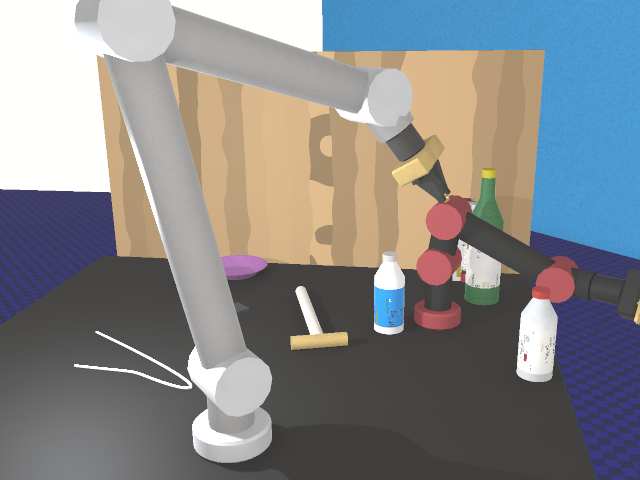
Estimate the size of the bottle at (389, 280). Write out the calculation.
Actual span: about 16.9 cm
Edges: (389, 251), (389, 333)
Span in pixels = 333 - 251 = 82 px
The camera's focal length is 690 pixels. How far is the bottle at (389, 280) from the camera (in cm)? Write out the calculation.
Distance from the camera = focal length * actual span / span in pixels = 690 * 16.9 / 82 = 142.2 cm
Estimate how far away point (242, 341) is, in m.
0.991
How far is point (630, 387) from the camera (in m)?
2.837
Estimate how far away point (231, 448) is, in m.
0.990
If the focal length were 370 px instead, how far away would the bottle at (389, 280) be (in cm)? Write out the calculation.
Distance from the camera = focal length * actual span / span in pixels = 370 * 16.9 / 82 = 76.3 cm
